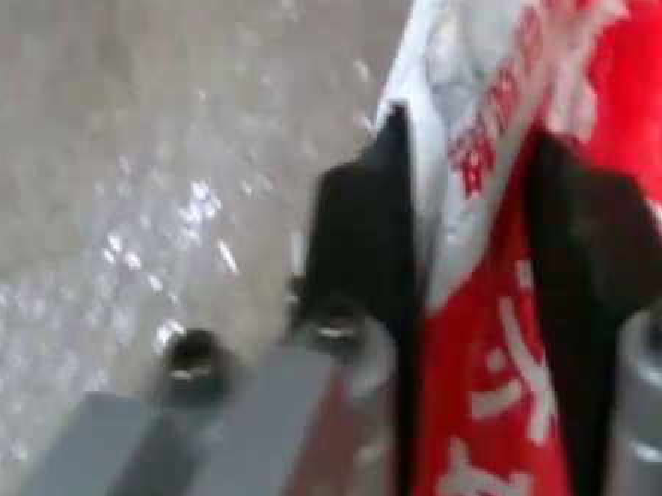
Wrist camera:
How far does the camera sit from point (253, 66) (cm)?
19.1 centimeters

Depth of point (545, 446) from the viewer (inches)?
4.8 inches

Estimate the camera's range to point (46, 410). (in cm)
17.8 centimeters

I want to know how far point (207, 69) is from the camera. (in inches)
7.7 inches

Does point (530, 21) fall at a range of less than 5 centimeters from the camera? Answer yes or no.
no

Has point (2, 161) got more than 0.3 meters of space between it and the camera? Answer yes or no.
no

